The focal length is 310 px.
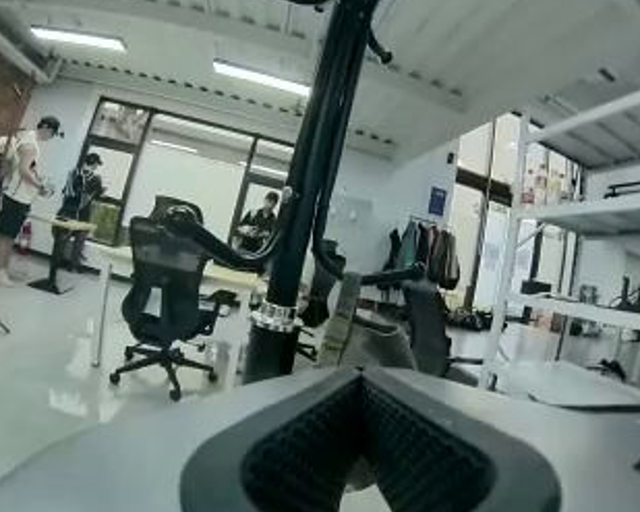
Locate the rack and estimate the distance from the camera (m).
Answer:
(328,148), 0.297 m

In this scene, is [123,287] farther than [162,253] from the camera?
Yes

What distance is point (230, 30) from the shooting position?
2398mm

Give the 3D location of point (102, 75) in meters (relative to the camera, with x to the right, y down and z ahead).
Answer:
(-3.350, -2.595, 3.784)

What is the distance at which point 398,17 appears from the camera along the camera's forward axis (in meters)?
1.94

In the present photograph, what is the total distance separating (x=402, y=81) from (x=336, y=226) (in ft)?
6.36

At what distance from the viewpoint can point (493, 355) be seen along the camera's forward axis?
1373mm

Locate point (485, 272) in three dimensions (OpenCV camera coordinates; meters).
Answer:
(2.660, 0.314, 4.652)

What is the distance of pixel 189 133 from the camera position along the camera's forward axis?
4.16 meters

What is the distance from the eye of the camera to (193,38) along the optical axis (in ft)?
8.93

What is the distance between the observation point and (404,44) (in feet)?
7.39

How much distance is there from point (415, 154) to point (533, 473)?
4410 millimetres

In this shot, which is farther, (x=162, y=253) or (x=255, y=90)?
(x=255, y=90)

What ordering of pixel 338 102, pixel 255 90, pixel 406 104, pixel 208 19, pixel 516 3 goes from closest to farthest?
pixel 338 102 → pixel 516 3 → pixel 208 19 → pixel 406 104 → pixel 255 90

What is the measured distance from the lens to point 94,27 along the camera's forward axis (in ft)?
8.75

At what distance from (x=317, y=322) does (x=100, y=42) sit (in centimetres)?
348.7

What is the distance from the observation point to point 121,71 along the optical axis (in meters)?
3.79

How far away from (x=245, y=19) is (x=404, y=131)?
2.44 metres
